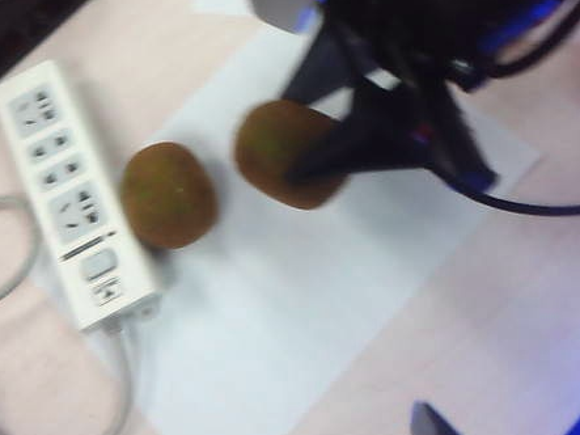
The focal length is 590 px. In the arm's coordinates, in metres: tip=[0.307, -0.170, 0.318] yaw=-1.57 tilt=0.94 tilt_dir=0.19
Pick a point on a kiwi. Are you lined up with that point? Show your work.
Kiwi: at (168, 197)
Where the gripper would land if lowered vertically: (339, 428)
Error right in the image ≈ -0.094 m
Error up in the image ≈ 0.129 m
Image right, in the arm's axes = (cos(yaw), sin(yaw)) = (cos(-1.57), sin(-1.57)) = (0.001, -1.000)
Image up, in the arm's axes = (-sin(yaw), cos(yaw)) = (1.000, 0.001)
Move = error right · image right + error up · image up = -0.094 · (0.001, -1.000) + 0.129 · (1.000, 0.001) = (0.129, 0.094) m
Goal = tip + move = (0.307, -0.170) + (0.129, 0.094) = (0.436, -0.076) m
Distance to move = √(0.129² + 0.094²) = 0.160 m
Lined up (within 0.02 m)? 0.160 ≥ 0.02, so no
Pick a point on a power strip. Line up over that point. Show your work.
Power strip: at (108, 275)
Where the gripper would land if lowered vertically: (339, 428)
Error right in the image ≈ -0.138 m
Error up in the image ≈ 0.086 m
Image right, in the arm's axes = (cos(yaw), sin(yaw)) = (cos(-1.57), sin(-1.57)) = (0.001, -1.000)
Image up, in the arm's axes = (-sin(yaw), cos(yaw)) = (1.000, 0.001)
Move = error right · image right + error up · image up = -0.138 · (0.001, -1.000) + 0.086 · (1.000, 0.001) = (0.086, 0.138) m
Goal = tip + move = (0.307, -0.170) + (0.086, 0.138) = (0.393, -0.032) m
Distance to move = √(0.086² + 0.138²) = 0.163 m
Lined up already (within 0.02 m)? 0.163 ≥ 0.02, so no
